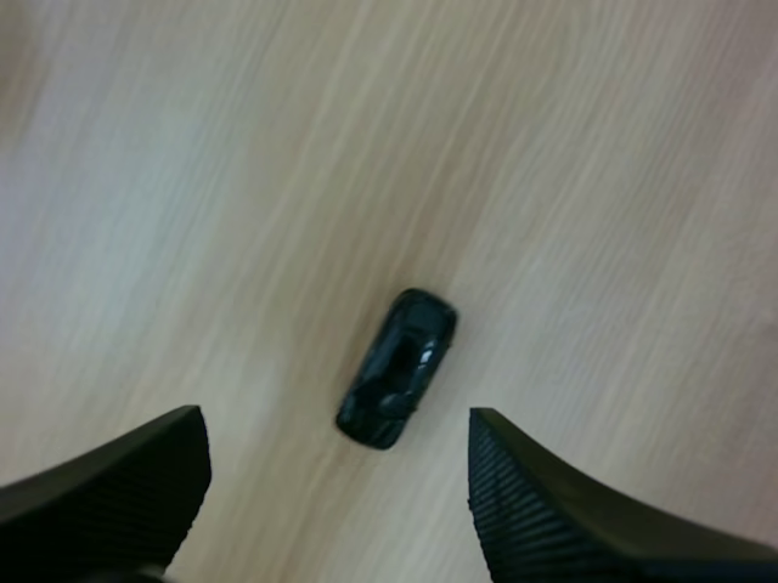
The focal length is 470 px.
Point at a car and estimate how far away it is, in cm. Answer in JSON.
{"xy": [398, 368], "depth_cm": 18.3}
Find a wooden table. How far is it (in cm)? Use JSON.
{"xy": [584, 182], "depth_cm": 19.9}
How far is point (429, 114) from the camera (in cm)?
19.3
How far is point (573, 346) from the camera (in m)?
0.206
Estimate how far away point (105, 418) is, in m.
0.199
